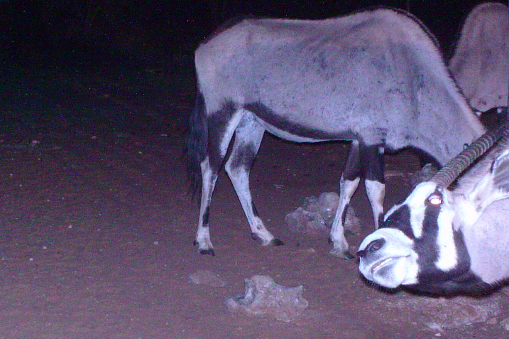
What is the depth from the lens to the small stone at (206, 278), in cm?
759.8
